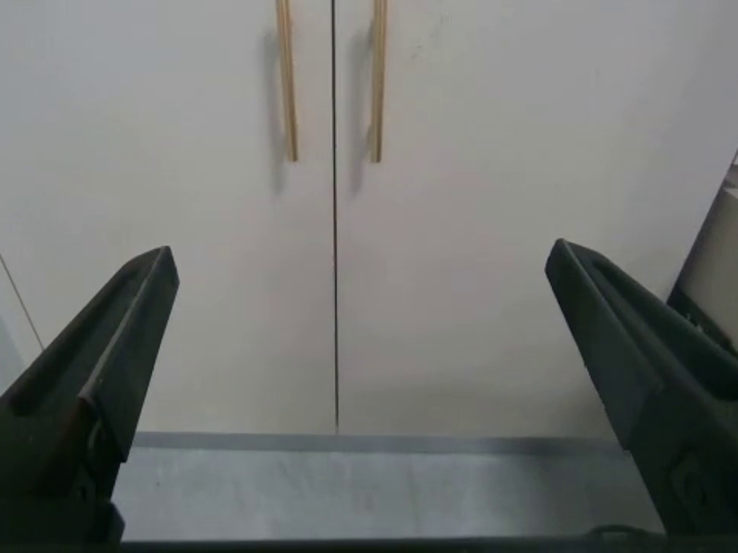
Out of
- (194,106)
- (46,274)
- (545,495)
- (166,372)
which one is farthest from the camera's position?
(545,495)

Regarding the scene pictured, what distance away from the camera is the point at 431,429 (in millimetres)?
769

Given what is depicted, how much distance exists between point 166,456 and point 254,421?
7.99 inches

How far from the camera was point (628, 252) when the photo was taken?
1.963ft

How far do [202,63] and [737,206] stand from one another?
0.565m

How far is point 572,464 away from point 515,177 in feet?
1.800

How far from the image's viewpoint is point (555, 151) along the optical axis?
1.720 feet

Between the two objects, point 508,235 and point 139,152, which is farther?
point 508,235

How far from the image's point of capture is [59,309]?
1.992 feet

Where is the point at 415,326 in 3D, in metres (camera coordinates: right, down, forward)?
(0.060, 0.064, 0.650)

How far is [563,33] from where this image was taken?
0.460m

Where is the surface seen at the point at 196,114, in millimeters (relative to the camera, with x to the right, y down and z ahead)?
(-171, -160, 482)

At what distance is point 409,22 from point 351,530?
2.229 ft

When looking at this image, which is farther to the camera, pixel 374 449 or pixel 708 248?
pixel 374 449

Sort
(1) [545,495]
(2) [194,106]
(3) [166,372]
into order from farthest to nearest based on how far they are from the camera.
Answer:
1. (1) [545,495]
2. (3) [166,372]
3. (2) [194,106]

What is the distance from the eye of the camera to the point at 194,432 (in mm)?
754

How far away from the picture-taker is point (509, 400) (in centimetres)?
73.5

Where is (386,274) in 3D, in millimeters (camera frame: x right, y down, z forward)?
(21, -3, 602)

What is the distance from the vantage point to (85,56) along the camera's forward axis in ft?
1.458

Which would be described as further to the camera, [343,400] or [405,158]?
[343,400]

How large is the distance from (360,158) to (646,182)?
303 mm

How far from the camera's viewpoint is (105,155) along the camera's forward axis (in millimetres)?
499

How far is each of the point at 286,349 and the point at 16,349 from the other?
1.222ft
